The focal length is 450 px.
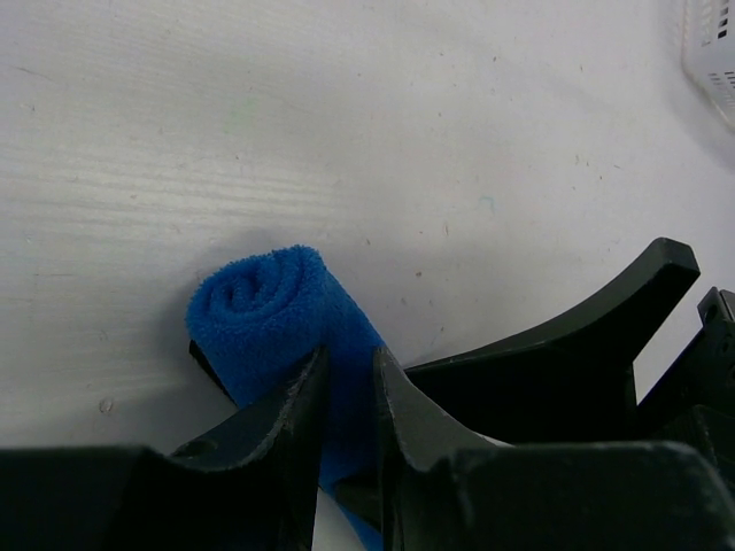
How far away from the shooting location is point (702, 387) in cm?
11.6

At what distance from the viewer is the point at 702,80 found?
17.43 inches

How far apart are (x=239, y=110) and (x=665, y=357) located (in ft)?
1.395

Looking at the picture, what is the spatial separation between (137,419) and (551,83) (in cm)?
29.2

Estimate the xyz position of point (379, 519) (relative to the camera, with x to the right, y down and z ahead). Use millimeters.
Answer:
(2, 80, 149)

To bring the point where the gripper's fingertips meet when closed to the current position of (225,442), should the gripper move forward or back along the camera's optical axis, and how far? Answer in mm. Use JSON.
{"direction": "back", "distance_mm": 74}

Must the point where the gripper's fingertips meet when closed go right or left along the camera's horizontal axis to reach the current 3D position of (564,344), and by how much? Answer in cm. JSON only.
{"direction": "right", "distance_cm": 7.3}

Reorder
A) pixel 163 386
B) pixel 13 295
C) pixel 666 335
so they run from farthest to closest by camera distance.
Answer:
pixel 666 335
pixel 163 386
pixel 13 295

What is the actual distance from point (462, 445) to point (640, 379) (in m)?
0.373

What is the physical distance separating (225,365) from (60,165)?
0.240 ft

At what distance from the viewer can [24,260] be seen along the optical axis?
120 millimetres

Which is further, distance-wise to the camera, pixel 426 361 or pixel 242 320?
pixel 426 361

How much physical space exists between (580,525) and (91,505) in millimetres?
35

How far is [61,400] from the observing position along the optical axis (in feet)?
0.410

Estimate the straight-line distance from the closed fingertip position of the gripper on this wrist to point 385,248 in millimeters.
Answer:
65

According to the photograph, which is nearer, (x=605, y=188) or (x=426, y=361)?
(x=426, y=361)

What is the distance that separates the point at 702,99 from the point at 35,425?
1.996 feet

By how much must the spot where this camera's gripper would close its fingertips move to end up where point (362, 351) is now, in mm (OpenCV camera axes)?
(4, 0, 4)

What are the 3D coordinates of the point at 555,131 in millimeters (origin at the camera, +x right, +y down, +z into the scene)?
(117, -96, 288)

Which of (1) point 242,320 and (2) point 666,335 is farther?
(2) point 666,335

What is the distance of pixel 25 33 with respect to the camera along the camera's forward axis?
0.393 feet

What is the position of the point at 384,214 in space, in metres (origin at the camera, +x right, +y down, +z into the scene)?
(0.004, -0.029, 0.198)

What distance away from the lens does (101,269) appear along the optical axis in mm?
131

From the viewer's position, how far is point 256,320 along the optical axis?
0.406 ft

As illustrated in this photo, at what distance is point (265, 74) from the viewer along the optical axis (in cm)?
16.3

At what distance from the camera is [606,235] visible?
33.4cm

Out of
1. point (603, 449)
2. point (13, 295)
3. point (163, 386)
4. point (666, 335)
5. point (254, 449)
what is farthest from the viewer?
point (666, 335)
